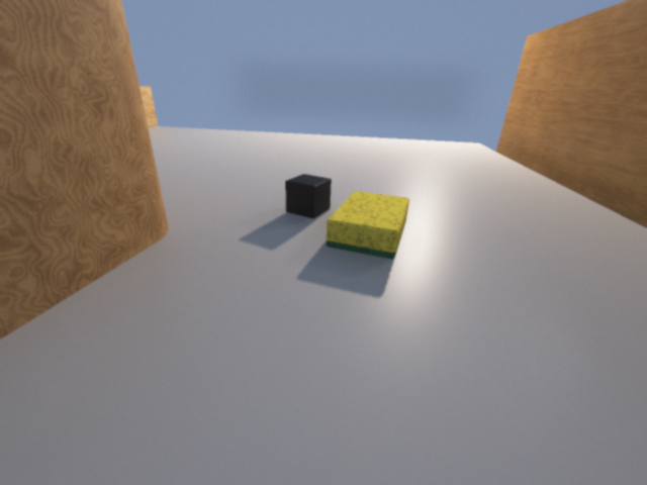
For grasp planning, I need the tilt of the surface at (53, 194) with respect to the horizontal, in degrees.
90

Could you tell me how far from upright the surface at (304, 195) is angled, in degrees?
0

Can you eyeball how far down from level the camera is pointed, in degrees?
26

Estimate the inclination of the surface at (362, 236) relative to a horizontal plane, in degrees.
90

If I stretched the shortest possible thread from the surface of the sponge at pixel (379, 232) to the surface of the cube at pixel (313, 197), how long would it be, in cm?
3

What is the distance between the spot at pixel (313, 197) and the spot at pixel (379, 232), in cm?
11

